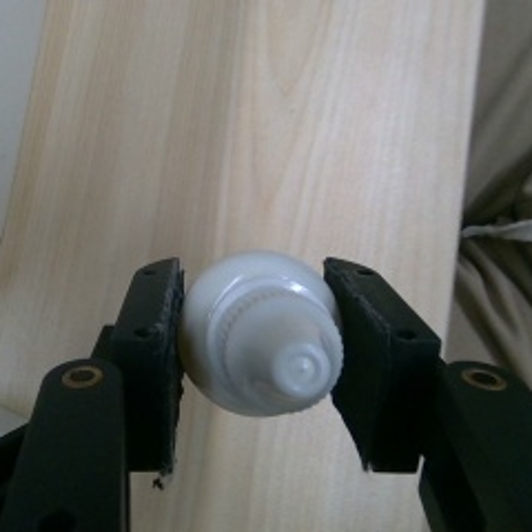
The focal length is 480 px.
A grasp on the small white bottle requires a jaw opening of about 2.9 centimeters.
